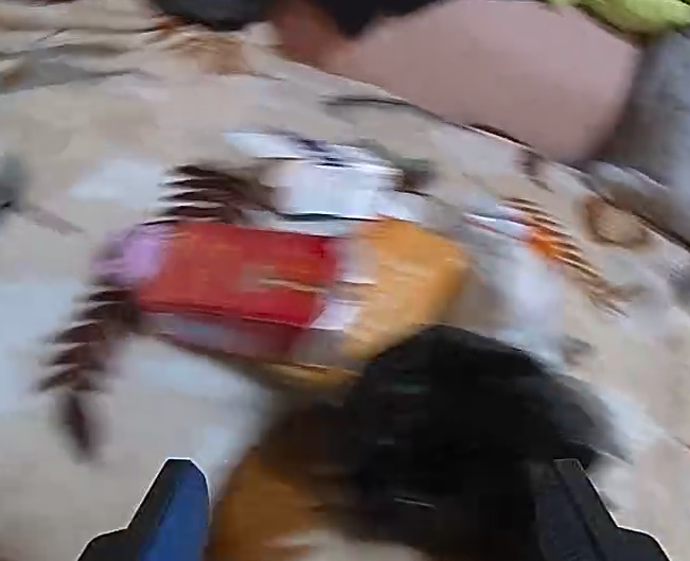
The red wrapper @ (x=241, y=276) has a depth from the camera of 261 millimetres.
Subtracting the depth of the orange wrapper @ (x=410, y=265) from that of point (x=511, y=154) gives 396 millimetres.
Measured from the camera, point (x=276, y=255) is 270 millimetres away.
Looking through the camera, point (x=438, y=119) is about 666 millimetres away.
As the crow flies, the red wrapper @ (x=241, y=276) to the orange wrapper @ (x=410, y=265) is 82 millimetres.
